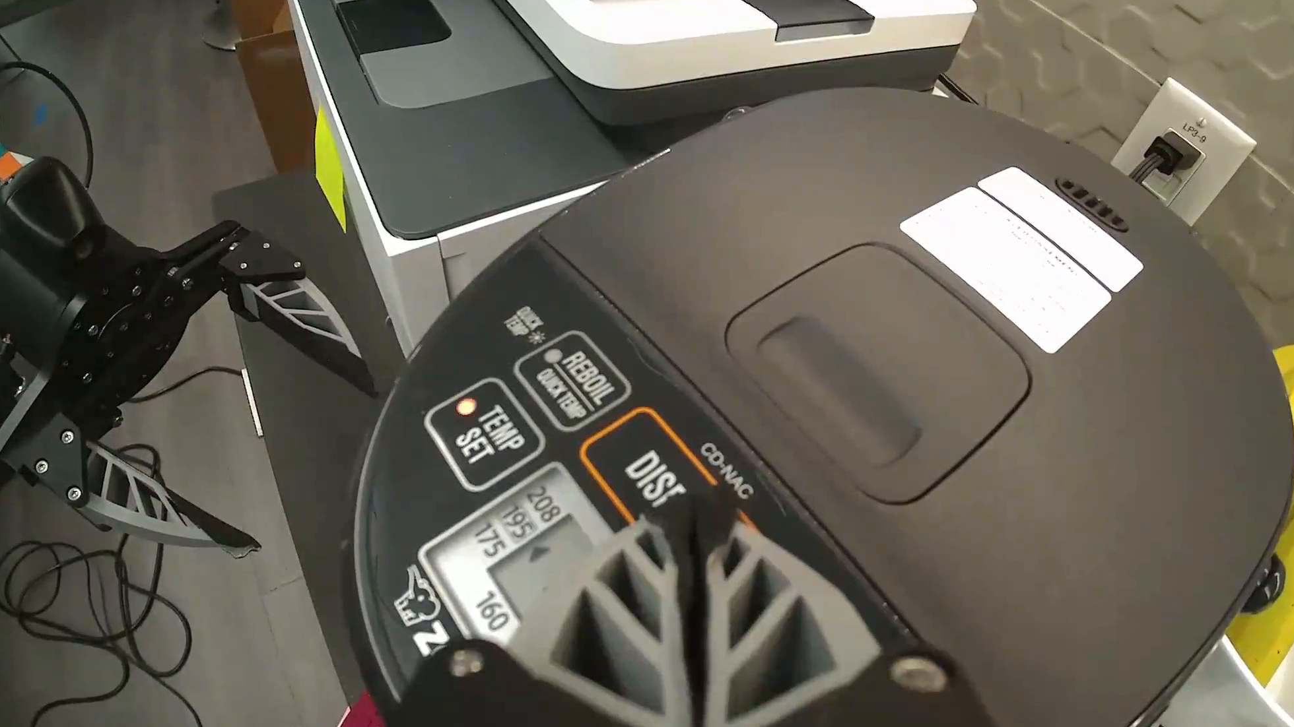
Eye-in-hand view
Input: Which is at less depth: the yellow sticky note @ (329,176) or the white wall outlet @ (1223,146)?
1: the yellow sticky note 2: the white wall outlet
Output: 2
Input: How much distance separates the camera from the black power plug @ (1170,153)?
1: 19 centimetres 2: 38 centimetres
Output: 2
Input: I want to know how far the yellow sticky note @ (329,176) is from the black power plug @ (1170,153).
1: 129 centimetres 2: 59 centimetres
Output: 2
